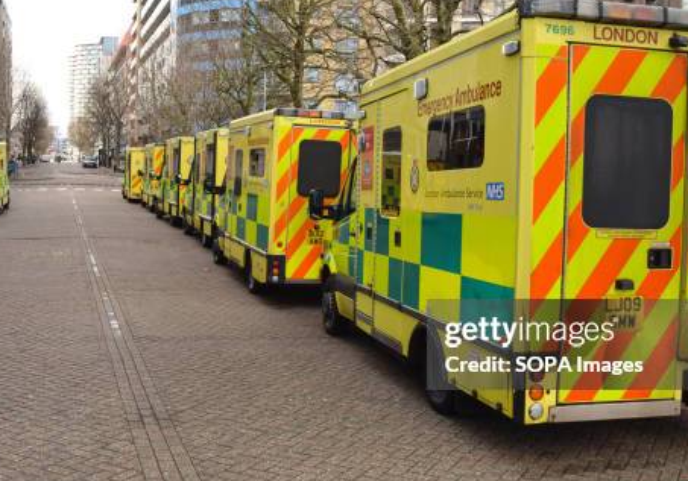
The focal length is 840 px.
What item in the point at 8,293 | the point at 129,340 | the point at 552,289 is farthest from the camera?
the point at 8,293

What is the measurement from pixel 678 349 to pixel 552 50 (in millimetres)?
2019

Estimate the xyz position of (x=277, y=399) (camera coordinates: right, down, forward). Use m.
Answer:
(-0.54, 1.30, 6.86)

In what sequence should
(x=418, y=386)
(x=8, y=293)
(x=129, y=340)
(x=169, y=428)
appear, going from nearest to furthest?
(x=169, y=428), (x=418, y=386), (x=129, y=340), (x=8, y=293)

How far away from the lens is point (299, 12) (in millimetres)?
21005

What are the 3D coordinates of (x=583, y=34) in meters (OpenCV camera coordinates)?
(1.43, -1.23, 5.02)

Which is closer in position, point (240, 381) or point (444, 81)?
point (444, 81)

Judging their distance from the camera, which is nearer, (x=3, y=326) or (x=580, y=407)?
(x=580, y=407)

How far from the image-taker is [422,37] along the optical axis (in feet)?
48.2

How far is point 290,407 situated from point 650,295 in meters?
2.90

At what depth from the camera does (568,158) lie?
5.05m

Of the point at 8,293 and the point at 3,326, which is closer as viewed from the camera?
the point at 3,326

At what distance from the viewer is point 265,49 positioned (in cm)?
2399

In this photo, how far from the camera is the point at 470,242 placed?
18.6 feet

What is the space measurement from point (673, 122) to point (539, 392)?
1.85 meters

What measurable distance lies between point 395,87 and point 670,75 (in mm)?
2679

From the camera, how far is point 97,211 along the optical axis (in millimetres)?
31050

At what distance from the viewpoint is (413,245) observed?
6790 mm

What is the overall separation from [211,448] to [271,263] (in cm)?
612

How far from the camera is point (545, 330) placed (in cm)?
503

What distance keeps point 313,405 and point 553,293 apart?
96.9 inches

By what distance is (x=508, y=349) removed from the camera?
514cm

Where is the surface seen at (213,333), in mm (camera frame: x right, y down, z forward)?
(-1507, 1068, 9715)
